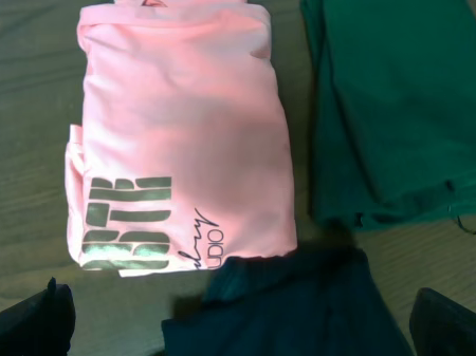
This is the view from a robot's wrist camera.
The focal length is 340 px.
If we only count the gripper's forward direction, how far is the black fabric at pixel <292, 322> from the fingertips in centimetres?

Looks like 10.8 cm.

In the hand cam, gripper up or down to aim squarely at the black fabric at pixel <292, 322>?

I'd say down.

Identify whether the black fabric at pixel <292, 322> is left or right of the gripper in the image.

Right, I think.

